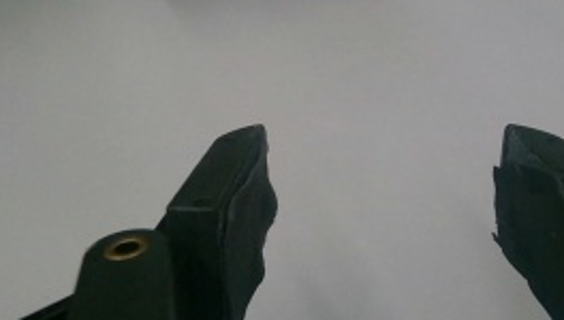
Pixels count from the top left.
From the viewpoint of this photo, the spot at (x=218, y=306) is 0.075m away.
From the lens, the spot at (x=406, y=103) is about 0.228m away.
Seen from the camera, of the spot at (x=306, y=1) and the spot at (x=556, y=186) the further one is the spot at (x=306, y=1).
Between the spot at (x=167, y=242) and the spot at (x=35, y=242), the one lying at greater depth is the spot at (x=35, y=242).
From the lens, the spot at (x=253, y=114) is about 0.236m away.
